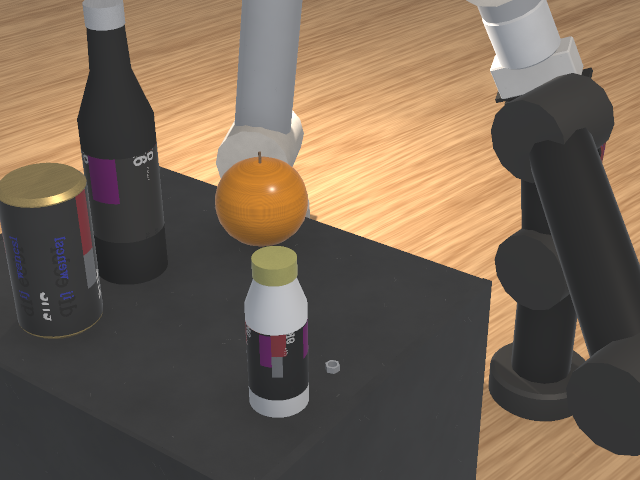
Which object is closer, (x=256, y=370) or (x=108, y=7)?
(x=256, y=370)

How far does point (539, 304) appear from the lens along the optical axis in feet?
3.480

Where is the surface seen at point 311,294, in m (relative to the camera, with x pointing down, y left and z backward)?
(0.044, 0.007, -0.893)

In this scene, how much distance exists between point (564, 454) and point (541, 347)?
107 mm

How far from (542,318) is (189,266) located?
1.210 ft

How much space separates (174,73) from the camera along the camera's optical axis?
6.432 feet

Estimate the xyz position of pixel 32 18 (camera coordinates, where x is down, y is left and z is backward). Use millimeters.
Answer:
(-449, 583, -2225)

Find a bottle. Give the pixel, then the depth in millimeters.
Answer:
(120,154), 848 millimeters

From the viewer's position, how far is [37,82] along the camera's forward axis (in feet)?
6.333

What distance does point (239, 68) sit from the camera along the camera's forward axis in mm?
1355

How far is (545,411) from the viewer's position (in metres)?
1.114

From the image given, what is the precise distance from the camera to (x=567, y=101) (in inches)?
38.92

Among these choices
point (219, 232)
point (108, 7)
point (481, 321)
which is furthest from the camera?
point (219, 232)

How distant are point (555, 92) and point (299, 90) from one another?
934 millimetres

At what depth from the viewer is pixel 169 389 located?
787 millimetres

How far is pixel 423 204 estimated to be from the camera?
1530 mm

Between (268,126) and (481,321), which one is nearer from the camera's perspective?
(481,321)

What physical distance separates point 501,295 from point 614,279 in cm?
45.4
